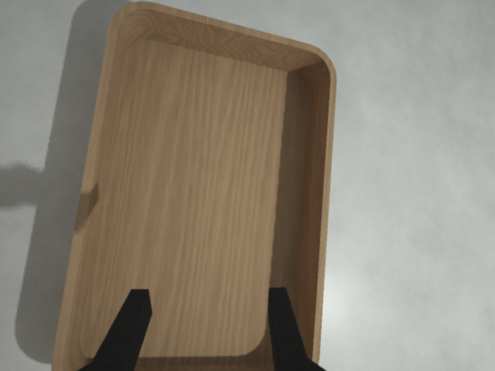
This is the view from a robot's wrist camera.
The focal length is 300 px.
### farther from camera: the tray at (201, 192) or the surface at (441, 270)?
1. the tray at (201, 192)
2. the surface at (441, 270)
2

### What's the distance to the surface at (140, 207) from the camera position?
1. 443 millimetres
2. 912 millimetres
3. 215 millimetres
3

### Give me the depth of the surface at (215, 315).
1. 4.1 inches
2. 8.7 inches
2

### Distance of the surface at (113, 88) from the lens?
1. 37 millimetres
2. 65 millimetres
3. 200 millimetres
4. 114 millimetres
3

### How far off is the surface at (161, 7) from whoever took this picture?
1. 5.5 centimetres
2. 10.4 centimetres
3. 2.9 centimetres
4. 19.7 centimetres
4

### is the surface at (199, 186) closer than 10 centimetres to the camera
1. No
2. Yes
1

